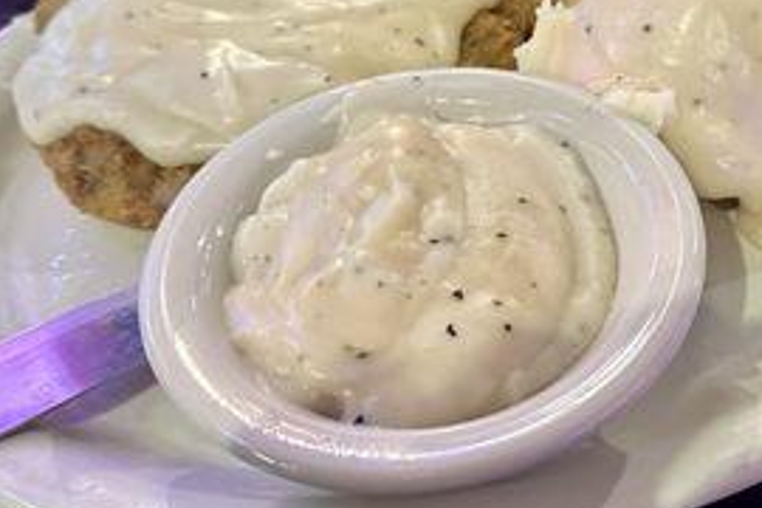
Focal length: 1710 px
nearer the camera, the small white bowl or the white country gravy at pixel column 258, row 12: The small white bowl.
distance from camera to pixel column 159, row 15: 0.456 m.
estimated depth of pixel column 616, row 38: 0.444 m.
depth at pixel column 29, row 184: 0.474 m.
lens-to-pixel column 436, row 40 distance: 0.461 m.
